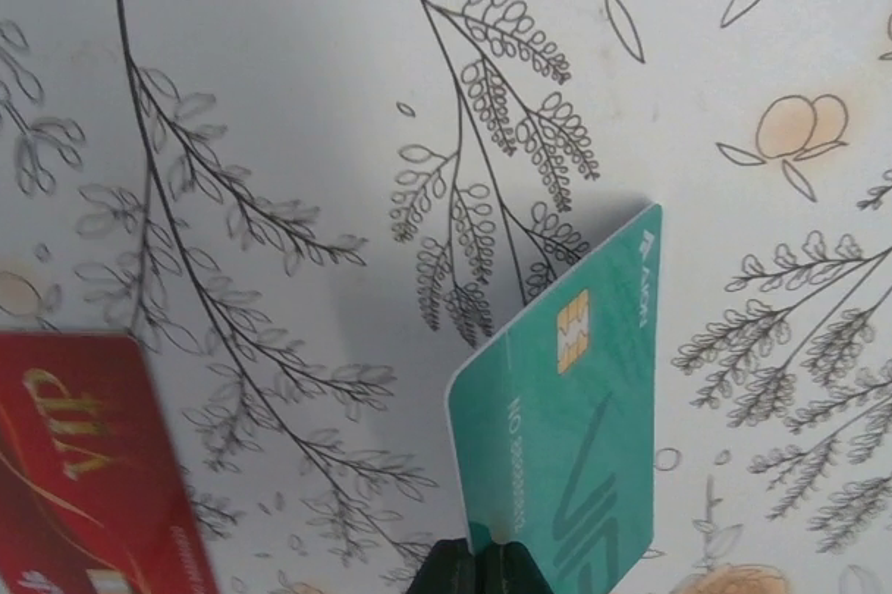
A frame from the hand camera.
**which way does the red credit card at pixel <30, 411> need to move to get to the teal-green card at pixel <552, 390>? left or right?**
Right.

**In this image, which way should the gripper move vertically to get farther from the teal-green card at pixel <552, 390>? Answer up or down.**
Down.

